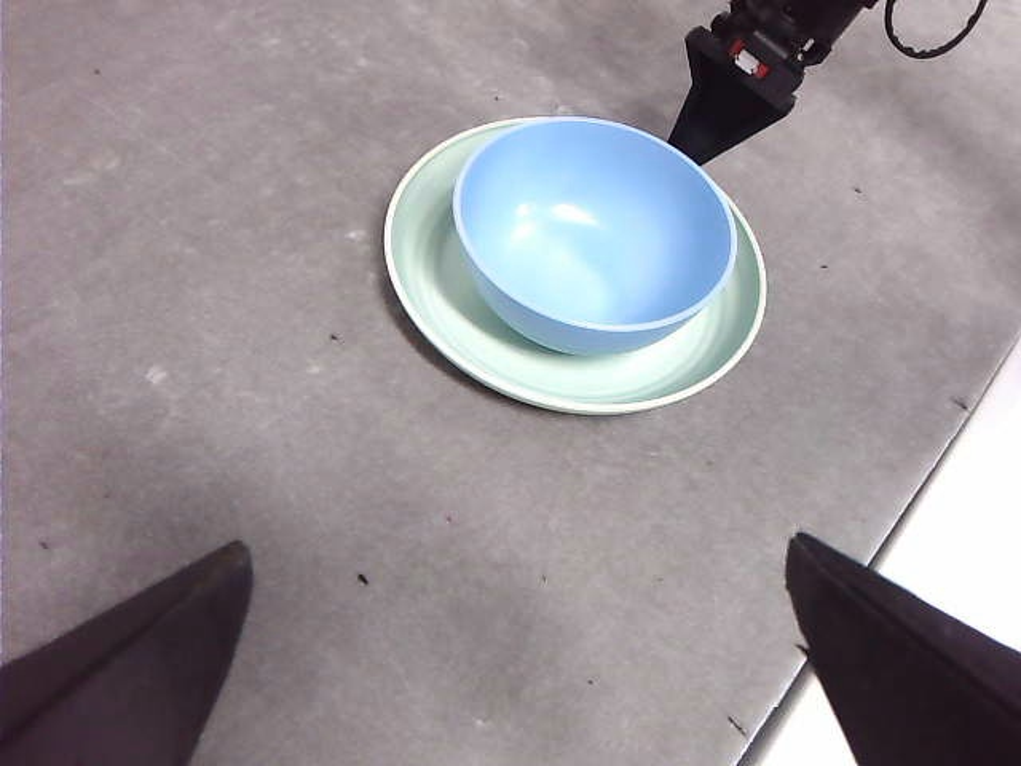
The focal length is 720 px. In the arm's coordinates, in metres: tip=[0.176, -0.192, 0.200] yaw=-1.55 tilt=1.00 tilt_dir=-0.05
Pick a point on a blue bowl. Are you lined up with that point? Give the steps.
Blue bowl: at (600, 238)
Going straight down, the gripper lands at: (478, 755)
Gap right in the picture ≈ 0.059 m
Gap up in the picture ≈ 0.254 m
Picture right, in the arm's axes = (cos(yaw), sin(yaw)) = (cos(-1.55), sin(-1.55)) = (0.021, -1.000)
Picture up, in the arm's axes = (-sin(yaw), cos(yaw)) = (1.000, 0.021)
Move = gap right × picture right + gap up × picture up = 0.059 × (0.021, -1.000) + 0.254 × (1.000, 0.021) = (0.255, -0.054) m
New position = tip + move = (0.176, -0.192) + (0.255, -0.054) = (0.431, -0.246) m
Distance to move = √(0.255² + (-0.054)²) = 0.261 m
Lined up (within 0.02 m)? 0.261 ≥ 0.02, so no
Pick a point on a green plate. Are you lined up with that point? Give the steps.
Green plate: at (667, 371)
Going straight down, the gripper lands at: (478, 755)
Gap right in the picture ≈ 0.091 m
Gap up in the picture ≈ 0.175 m
Picture right, in the arm's axes = (cos(yaw), sin(yaw)) = (cos(-1.55), sin(-1.55)) = (0.021, -1.000)
Picture up, in the arm's axes = (-sin(yaw), cos(yaw)) = (1.000, 0.021)
Move = gap right × picture right + gap up × picture up = 0.091 × (0.021, -1.000) + 0.175 × (1.000, 0.021) = (0.177, -0.087) m
New position = tip + move = (0.176, -0.192) + (0.177, -0.087) = (0.353, -0.279) m
Distance to move = √(0.177² + (-0.087)²) = 0.197 m
Lined up (within 0.02 m)? 0.197 ≥ 0.02, so no
